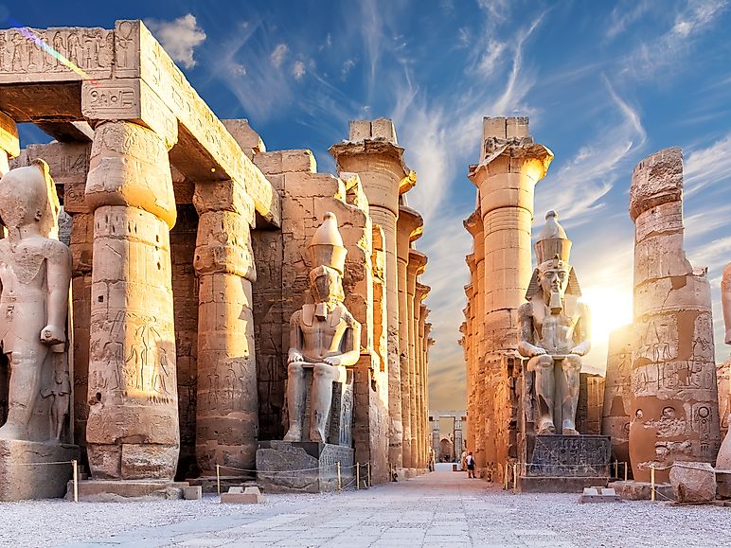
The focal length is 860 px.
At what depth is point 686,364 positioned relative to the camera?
10723 mm

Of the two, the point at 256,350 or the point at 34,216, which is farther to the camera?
the point at 256,350

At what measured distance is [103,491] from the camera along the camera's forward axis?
32.0 ft

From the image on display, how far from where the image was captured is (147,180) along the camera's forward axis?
10.5 m

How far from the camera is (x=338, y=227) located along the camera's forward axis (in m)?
15.8

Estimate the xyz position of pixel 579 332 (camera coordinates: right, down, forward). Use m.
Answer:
(3.49, 0.96, 14.13)

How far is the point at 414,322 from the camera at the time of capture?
31.7 meters

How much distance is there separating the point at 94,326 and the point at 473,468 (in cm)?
1809

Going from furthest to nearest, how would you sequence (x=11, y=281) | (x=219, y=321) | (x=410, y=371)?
1. (x=410, y=371)
2. (x=219, y=321)
3. (x=11, y=281)

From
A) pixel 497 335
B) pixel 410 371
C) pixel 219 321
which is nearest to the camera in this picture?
pixel 219 321

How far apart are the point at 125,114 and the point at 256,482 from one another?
18.2ft

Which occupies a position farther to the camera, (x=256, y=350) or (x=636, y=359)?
(x=256, y=350)

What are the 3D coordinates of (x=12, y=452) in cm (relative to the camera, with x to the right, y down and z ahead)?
(-391, 199, 955)

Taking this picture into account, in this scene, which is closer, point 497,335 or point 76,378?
point 76,378

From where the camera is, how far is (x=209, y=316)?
13.5 metres

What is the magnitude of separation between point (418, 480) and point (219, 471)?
1024cm

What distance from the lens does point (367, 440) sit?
15283 millimetres

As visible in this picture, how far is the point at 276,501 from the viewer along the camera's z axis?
10362 mm

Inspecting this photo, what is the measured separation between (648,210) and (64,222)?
34.4 feet

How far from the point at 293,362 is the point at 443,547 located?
8516 mm

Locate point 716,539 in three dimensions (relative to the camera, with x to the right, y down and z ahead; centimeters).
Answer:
(236, 179, 585)

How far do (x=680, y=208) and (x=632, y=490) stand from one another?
363cm

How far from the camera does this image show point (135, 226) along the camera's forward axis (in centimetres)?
1043
